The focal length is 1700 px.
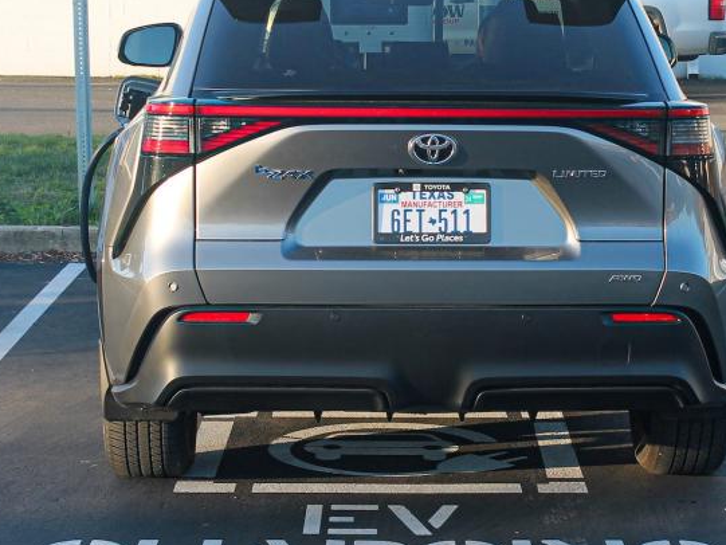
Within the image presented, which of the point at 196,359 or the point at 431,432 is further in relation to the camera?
the point at 431,432

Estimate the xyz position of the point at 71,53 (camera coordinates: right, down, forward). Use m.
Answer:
(-4.42, -3.33, 25.68)

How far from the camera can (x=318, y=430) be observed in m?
6.49

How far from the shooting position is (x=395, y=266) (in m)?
4.89

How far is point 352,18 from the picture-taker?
544 centimetres

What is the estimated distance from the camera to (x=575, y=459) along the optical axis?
6.08 metres

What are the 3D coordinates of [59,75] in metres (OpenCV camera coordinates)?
(-4.54, -2.94, 25.35)

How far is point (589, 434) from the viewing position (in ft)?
21.1

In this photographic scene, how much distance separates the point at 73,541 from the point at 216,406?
2.01ft

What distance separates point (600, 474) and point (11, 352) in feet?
10.1

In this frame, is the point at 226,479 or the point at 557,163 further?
the point at 226,479

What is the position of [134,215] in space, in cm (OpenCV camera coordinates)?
(-68, -17, 508)

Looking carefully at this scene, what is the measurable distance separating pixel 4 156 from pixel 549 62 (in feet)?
29.5

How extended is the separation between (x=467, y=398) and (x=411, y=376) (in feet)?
0.60

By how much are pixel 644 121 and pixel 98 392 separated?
2.96 meters

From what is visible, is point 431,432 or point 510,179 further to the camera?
point 431,432

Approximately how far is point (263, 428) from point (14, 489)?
1.11 metres

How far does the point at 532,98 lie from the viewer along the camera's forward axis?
4.94 m

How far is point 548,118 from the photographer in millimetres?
4915

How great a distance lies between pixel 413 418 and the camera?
6636 millimetres

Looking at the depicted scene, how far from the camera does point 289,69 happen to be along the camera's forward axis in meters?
5.24
